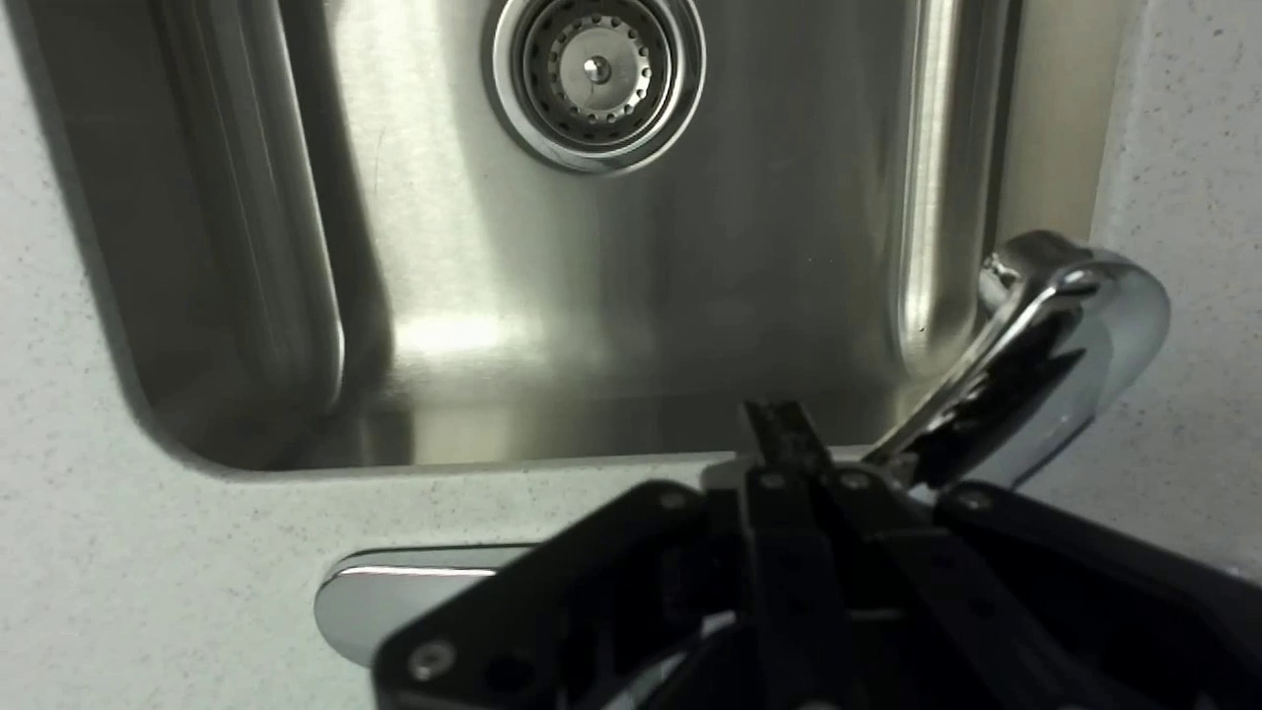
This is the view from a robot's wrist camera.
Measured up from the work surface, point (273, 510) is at 0.000 meters.
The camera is 0.264 meters above the work surface.
